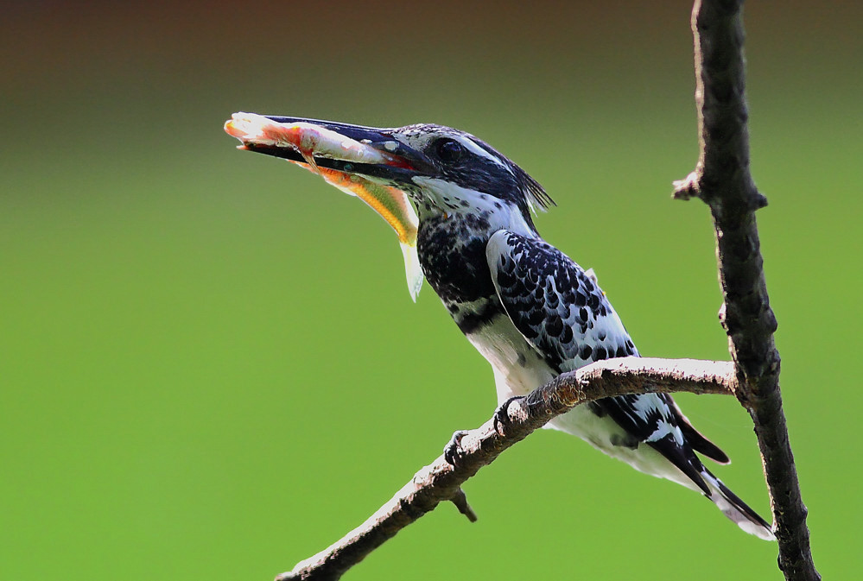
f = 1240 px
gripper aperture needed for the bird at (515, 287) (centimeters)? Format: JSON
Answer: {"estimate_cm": 8.5}
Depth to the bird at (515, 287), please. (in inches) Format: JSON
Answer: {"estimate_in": 17.8}
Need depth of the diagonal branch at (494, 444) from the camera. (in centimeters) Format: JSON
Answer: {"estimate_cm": 44.6}
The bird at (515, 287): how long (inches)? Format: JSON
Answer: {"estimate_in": 9.9}
